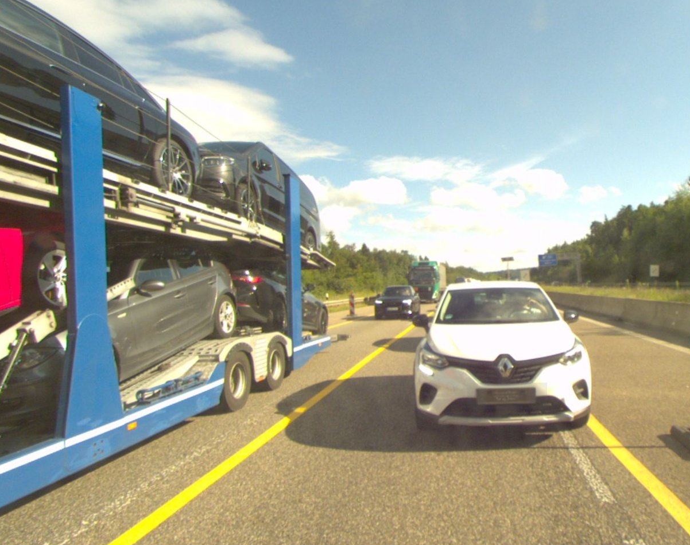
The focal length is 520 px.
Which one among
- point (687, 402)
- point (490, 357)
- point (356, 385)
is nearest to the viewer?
point (490, 357)

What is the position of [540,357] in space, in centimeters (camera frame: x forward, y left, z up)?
(470, -189, -82)

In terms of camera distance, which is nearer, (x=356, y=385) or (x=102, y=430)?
(x=102, y=430)

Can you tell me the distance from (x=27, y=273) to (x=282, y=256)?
4.78 m

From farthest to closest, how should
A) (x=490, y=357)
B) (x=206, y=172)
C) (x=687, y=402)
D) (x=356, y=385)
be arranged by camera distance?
(x=356, y=385) > (x=206, y=172) > (x=687, y=402) > (x=490, y=357)

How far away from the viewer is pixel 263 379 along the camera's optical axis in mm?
7889

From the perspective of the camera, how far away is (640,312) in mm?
16487

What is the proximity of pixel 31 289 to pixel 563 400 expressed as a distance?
14.9 ft

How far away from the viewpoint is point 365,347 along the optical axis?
47.9 ft

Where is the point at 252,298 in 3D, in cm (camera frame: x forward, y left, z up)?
(883, 133, -43)

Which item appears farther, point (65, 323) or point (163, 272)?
point (163, 272)

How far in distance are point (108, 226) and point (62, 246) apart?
0.67m

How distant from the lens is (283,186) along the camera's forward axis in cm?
929

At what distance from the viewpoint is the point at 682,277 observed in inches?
2430

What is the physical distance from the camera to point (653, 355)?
9.91 metres

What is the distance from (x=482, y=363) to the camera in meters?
4.74

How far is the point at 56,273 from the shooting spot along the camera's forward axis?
199 inches

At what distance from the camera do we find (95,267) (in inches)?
188

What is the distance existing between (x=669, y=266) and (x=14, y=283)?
77.8m

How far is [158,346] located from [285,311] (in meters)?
3.64

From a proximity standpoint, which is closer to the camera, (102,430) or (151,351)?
(102,430)

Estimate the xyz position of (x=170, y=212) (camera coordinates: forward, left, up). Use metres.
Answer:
(6.06, 1.71, 0.61)

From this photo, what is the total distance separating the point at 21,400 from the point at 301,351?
5.16 meters
